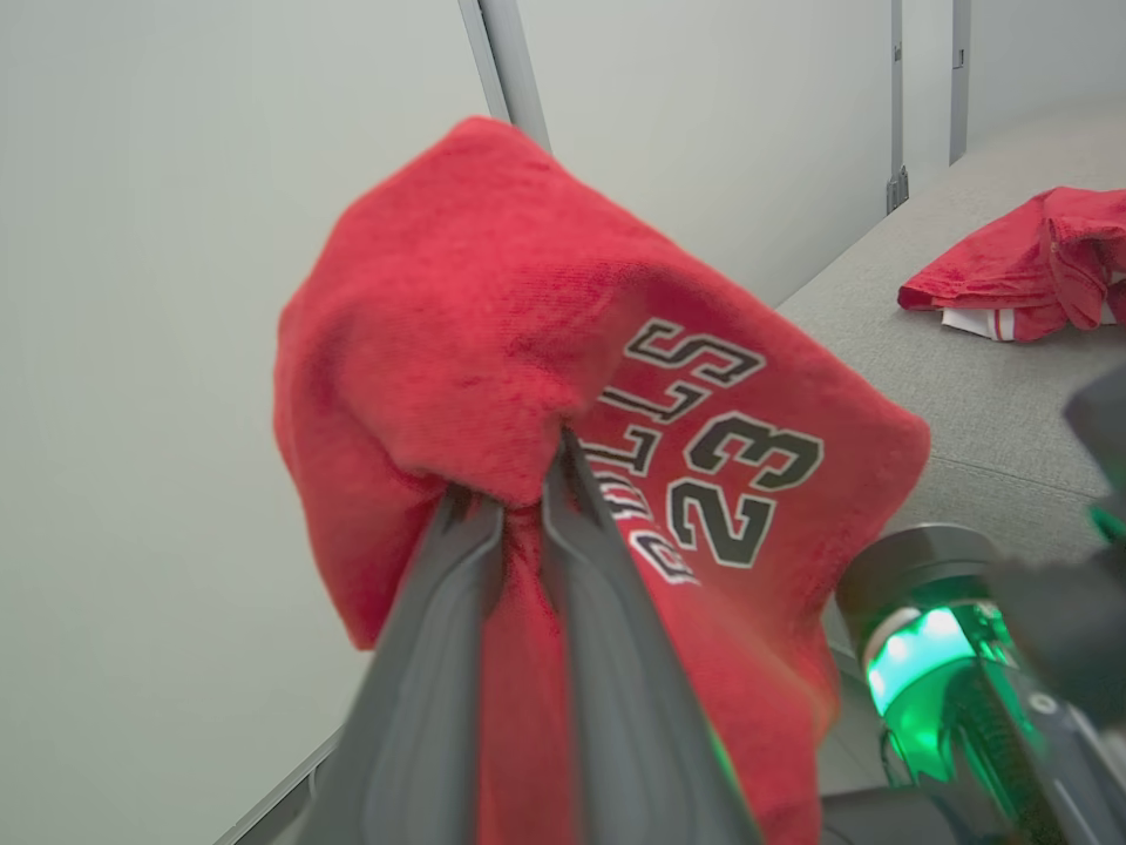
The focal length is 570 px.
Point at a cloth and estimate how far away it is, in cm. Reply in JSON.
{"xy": [1123, 256], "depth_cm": 34.4}
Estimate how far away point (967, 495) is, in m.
0.377
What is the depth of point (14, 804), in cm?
45.3
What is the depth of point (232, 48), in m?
0.456
